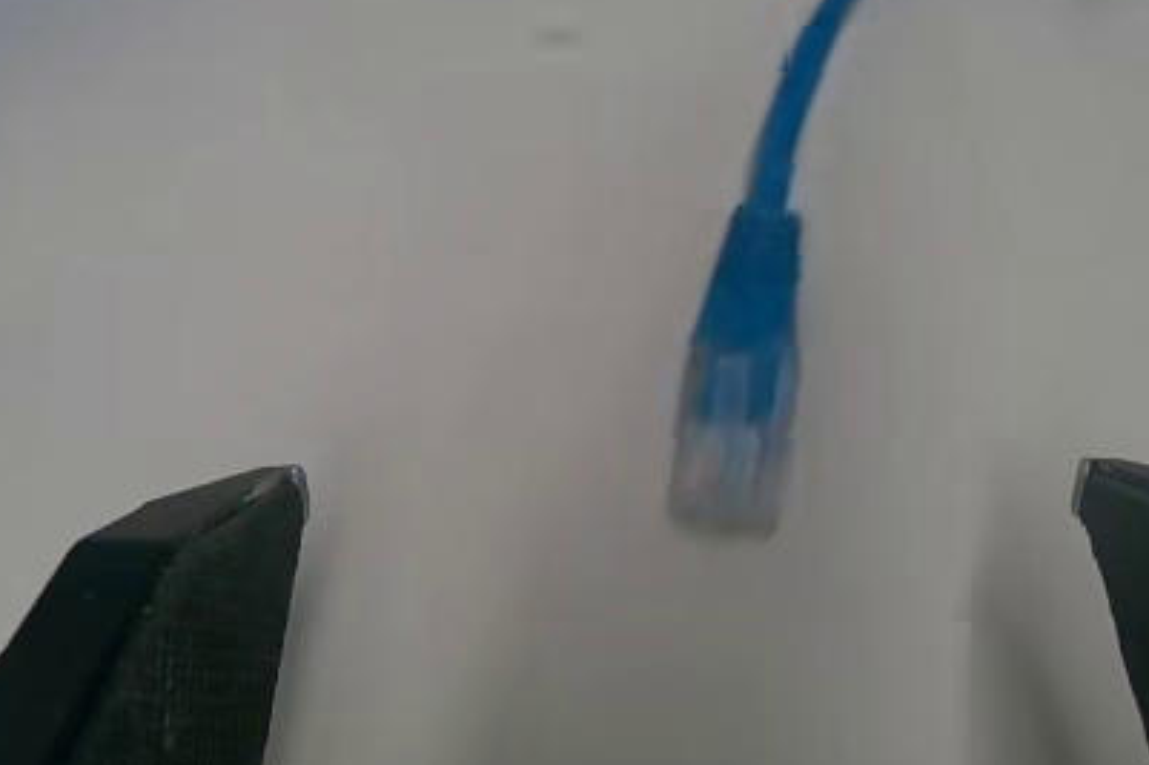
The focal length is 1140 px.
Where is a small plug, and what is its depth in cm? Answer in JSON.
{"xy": [734, 419], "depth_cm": 12.7}
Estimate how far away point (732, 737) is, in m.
0.111
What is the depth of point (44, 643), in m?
0.067
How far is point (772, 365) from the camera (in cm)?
13.0
